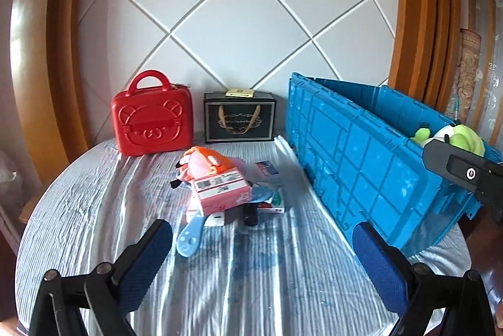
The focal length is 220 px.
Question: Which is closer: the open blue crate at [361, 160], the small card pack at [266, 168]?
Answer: the open blue crate

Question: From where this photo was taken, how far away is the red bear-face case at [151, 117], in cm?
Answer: 67.2 cm

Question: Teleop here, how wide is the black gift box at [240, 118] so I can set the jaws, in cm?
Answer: 18.3 cm

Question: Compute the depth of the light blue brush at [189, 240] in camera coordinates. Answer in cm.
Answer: 41.2 cm

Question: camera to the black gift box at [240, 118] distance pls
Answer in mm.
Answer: 834 mm

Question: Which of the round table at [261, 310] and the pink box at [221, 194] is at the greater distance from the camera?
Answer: the pink box

